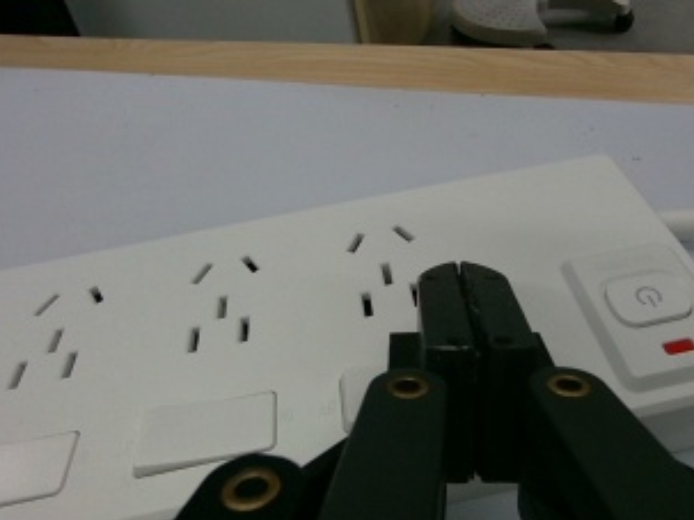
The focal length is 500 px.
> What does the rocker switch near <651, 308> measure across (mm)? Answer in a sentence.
The rocker switch near <651, 308> has a width of 18 mm.
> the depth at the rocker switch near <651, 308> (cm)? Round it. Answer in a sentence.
Measured from the camera, the rocker switch near <651, 308> is 11 cm away.
